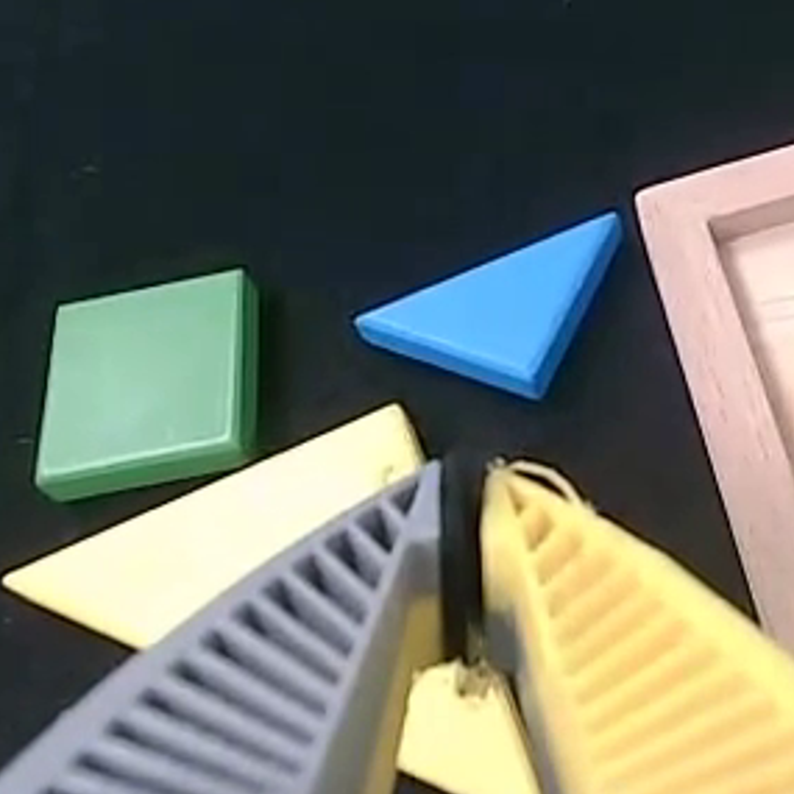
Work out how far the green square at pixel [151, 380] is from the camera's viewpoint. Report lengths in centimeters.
About 20 cm.
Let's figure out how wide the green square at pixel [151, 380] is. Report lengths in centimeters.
About 4 cm.
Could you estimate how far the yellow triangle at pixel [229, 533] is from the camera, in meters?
About 0.19 m.
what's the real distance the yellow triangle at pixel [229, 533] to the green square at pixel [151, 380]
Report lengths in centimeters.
About 3 cm.
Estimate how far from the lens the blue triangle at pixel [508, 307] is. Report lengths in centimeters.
About 20 cm.
